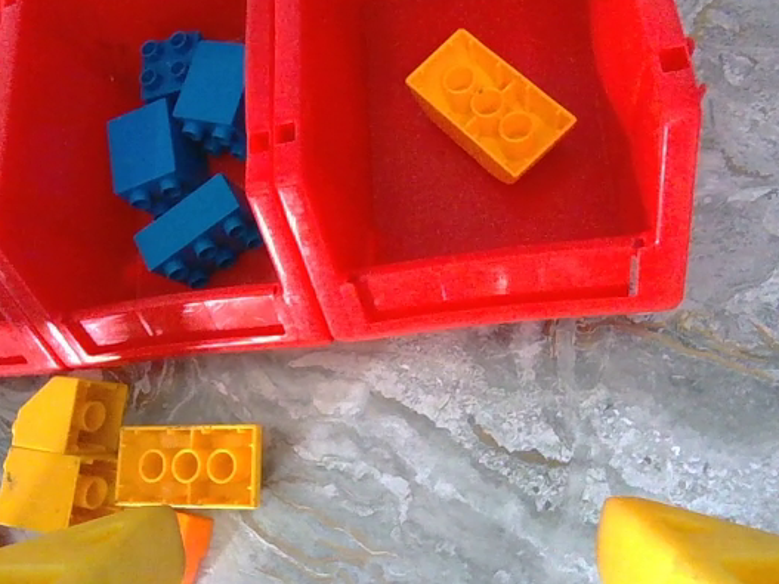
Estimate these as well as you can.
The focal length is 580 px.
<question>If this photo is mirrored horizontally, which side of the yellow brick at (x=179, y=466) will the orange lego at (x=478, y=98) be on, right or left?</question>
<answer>left</answer>
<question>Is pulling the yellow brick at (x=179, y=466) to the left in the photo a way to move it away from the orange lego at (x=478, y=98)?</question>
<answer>yes</answer>
